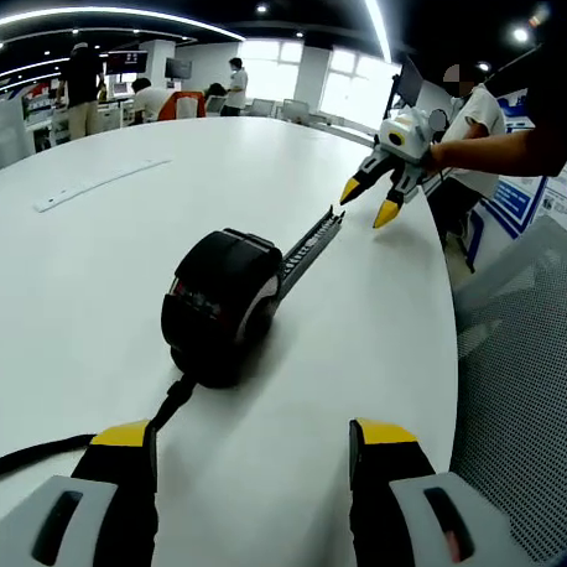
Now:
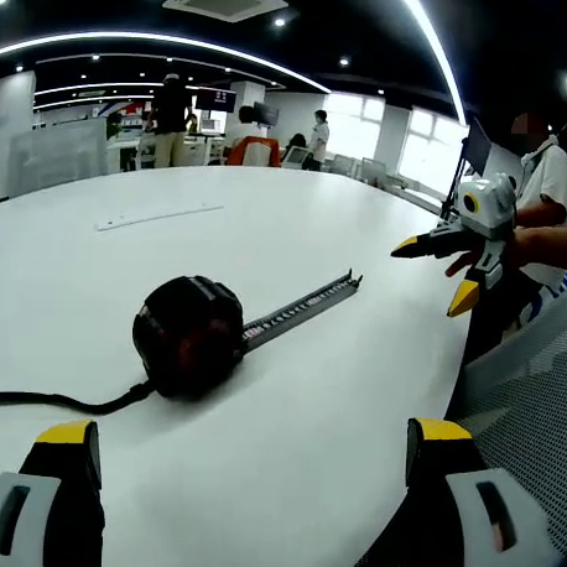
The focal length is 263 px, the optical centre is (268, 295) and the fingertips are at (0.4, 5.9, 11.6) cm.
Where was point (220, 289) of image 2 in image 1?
[259, 239]
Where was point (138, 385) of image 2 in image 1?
[175, 385]
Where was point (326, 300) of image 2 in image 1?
[321, 239]
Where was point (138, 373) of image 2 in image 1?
[166, 370]
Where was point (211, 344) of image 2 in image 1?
[260, 310]
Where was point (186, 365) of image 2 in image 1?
[241, 340]
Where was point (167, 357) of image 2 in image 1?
[218, 338]
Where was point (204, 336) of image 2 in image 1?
[258, 300]
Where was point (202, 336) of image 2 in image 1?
[255, 302]
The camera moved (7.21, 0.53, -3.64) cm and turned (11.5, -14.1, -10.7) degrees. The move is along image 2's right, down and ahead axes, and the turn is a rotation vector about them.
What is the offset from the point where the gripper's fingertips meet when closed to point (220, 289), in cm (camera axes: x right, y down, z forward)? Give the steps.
In image 1: (259, 239)
Lens distortion: small
With the camera's turn undone = (259, 239) rotated by (-11.5, 14.1, 10.7) degrees = (330, 297)
Disparity in x = 330 − 220 = 110 px
Pixels from centre = 330 − 268 = 62 px
Depth = (focal length × move right − pixels from centre × move ahead) / disparity = (263 × 7.21 − 62 × (-3.64)) / 110 = (1896.23 − (-225.68)) / 110 = 2121.91 / 110 = 19.3 cm
Right of the camera = (x − centre x) × depth / focal length = (220 − 268) × 19.3 / 263 = -3.5 cm
Down from the camera = (y − centre y) × depth / focal length = (289 − 295) × 19.3 / 263 = -0.4 cm
From the fingertips = (right, down, depth) − fingertips = (-3.5, -0.4, 19.3) − (0.4, 5.9, 11.6) = (-3.9, -6.3, 7.7) cm
Is that point where the fingertips would close? no
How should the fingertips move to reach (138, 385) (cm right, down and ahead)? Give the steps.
In image 1: (175, 385)
Lens distortion: too large to triangulate
Depth by eye ≈ 19.0 cm
Right of the camera ≈ -10.8 cm
Down from the camera ≈ 7.5 cm
From the fingertips = (right, down, depth) − fingertips = (-10.8, 7.5, 19.0) − (0.4, 5.9, 11.6) = (-11.2, 1.6, 7.4) cm
Is that point where the fingertips would close? no
